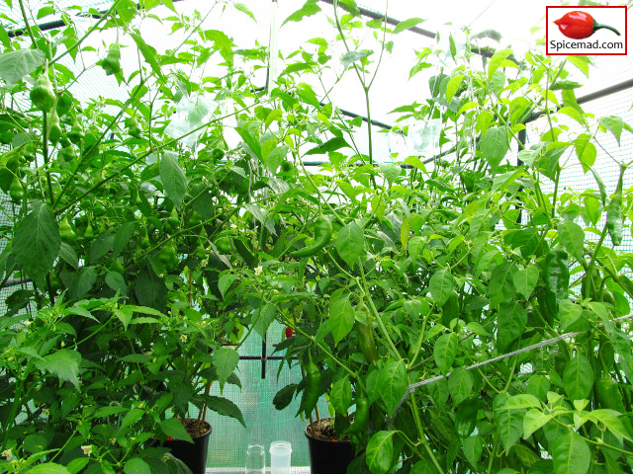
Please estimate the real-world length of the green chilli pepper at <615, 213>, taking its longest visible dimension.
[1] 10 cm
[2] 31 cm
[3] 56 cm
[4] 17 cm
1
